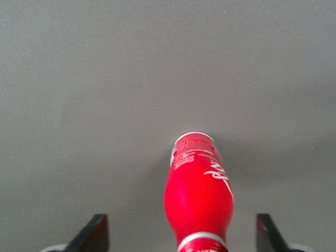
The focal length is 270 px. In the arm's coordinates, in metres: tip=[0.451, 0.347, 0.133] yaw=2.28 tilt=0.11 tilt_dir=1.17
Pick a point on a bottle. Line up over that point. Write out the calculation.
Bottle: at (199, 201)
Going straight down, the gripper lands at: (179, 206)
Gap right in the picture ≈ 0.012 m
Gap up in the picture ≈ 0.004 m
Picture right, in the arm's axes = (cos(yaw), sin(yaw)) = (cos(2.28), sin(2.28)) = (-0.651, 0.759)
Picture up, in the arm's axes = (-sin(yaw), cos(yaw)) = (-0.759, -0.651)
Move = gap right * picture right + gap up * picture up = 0.012 * (-0.651, 0.759) + 0.004 * (-0.759, -0.651) = (-0.011, 0.007) m
New position = tip + move = (0.451, 0.347) + (-0.011, 0.007) = (0.440, 0.354) m
Distance to move = sqrt((-0.011)^2 + 0.007^2) = 0.013 m
Lined up before the move (within 0.02 m)? 0.013 < 0.02, so yes
